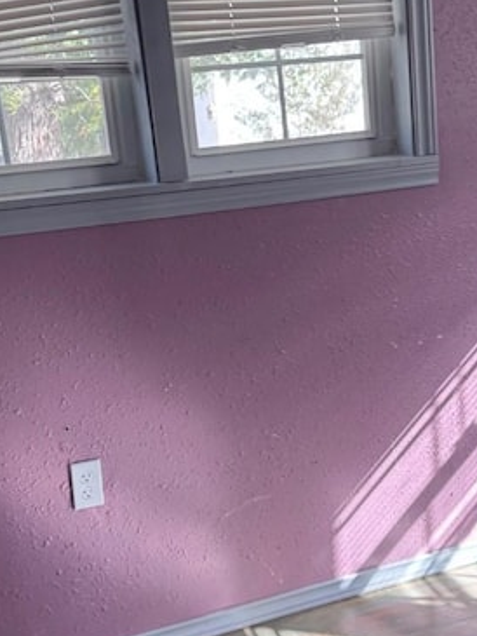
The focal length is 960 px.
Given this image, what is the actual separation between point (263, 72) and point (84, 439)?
3.14 feet

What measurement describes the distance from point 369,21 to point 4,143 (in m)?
0.90

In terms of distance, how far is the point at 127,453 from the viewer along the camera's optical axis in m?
2.30

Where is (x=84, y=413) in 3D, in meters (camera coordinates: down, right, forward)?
(0.22, -0.35, 2.24)

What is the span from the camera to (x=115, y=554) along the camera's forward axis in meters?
2.33

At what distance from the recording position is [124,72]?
2170 millimetres

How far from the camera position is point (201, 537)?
7.85 feet

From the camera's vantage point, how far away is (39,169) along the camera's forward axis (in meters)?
2.18

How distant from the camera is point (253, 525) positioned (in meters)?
2.43

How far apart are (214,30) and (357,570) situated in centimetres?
143

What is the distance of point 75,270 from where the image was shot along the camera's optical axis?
2.17 meters

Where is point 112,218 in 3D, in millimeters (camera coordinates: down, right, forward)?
(-220, -276, 2158)

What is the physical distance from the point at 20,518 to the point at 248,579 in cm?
60

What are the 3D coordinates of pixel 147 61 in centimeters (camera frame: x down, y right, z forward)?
(-56, -20, 213)

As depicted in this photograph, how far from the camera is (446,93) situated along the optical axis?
7.73 ft

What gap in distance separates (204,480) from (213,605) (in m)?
0.34

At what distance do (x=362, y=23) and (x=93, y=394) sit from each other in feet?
3.57

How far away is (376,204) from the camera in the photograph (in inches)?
92.9
